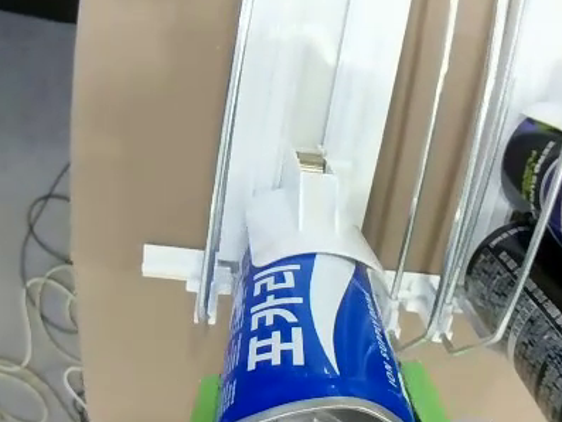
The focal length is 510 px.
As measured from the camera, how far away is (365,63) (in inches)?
8.32

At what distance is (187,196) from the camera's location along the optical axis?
234 millimetres

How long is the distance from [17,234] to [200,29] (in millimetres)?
1175

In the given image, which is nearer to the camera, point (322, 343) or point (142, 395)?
point (322, 343)

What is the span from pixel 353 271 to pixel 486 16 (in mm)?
139

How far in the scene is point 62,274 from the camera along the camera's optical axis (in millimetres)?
1221

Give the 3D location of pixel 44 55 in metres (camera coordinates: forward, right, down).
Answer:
(1.057, -0.540, -0.362)

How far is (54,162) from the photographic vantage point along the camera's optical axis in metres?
1.135

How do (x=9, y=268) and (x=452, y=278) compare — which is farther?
(x=9, y=268)

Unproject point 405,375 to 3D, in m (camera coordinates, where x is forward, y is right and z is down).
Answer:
(0.128, 0.033, 0.044)

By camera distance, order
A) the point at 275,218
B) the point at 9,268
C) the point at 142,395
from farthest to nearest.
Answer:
the point at 9,268 > the point at 142,395 > the point at 275,218

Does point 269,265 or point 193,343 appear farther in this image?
point 193,343

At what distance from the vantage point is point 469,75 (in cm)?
21.8

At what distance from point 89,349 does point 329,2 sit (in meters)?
0.214

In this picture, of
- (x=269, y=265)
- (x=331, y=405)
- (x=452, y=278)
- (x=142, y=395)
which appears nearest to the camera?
(x=331, y=405)

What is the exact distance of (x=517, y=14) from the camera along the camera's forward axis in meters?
0.202

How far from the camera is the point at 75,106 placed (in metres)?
0.217

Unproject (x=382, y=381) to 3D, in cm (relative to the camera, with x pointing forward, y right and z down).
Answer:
(11.3, 2.4, 4.0)

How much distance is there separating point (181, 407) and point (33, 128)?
103.0 cm

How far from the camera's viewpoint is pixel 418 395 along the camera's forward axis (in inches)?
4.70

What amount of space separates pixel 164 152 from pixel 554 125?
172 millimetres

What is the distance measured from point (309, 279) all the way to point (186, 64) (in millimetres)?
117

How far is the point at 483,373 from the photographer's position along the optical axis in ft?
0.926
